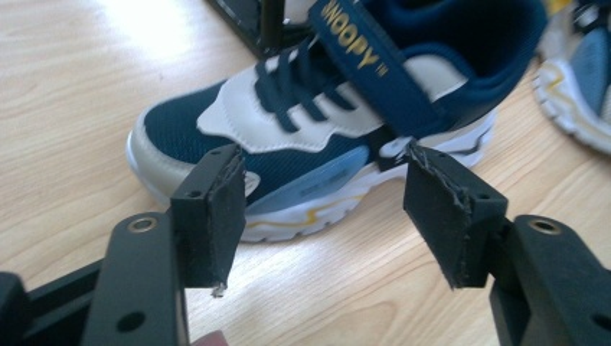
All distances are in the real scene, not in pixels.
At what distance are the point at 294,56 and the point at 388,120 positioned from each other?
0.185ft

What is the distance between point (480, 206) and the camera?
74 mm

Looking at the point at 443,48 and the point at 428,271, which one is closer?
the point at 443,48

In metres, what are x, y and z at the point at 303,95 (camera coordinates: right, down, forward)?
(0.000, -0.035, 0.145)

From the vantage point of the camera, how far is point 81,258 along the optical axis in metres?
0.15

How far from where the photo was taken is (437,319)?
158mm

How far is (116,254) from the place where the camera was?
6.2 centimetres

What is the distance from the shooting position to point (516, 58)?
5.58 inches

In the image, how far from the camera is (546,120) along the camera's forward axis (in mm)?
255

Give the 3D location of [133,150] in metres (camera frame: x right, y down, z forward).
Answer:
(-0.079, -0.010, 0.144)

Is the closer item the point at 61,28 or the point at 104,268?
the point at 104,268

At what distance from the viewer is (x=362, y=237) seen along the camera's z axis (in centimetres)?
17.7

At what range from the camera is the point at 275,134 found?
139 millimetres

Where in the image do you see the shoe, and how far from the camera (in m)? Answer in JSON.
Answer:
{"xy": [324, 108], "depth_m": 0.141}

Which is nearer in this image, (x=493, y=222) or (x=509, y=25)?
(x=493, y=222)

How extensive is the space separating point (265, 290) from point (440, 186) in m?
0.10

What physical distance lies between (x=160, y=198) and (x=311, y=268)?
0.275 ft

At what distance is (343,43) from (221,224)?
0.299 ft
